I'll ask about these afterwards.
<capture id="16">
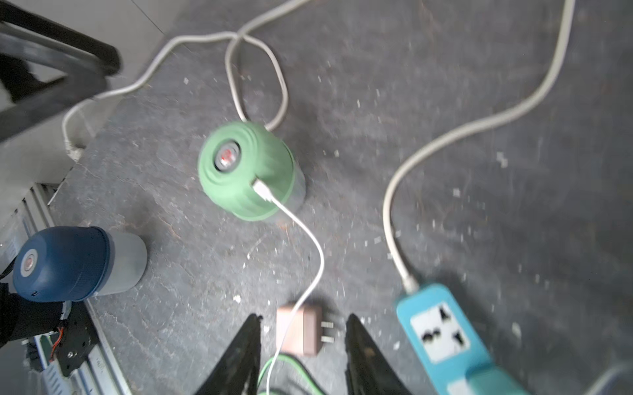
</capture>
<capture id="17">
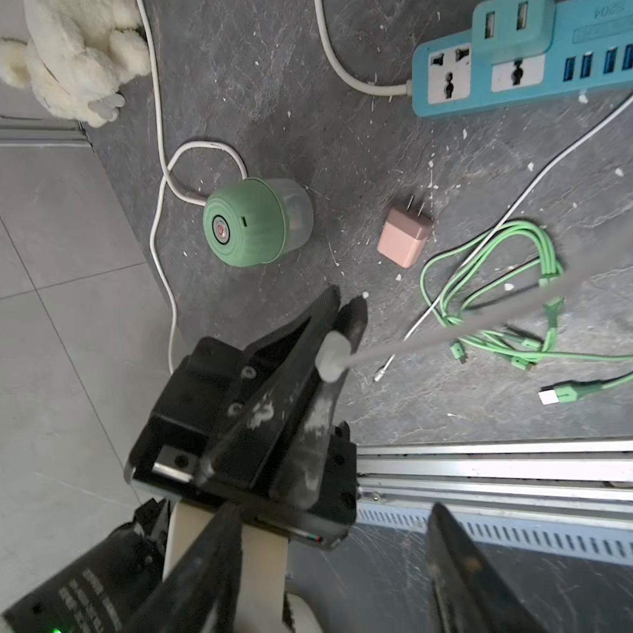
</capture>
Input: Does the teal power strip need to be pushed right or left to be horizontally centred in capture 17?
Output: left
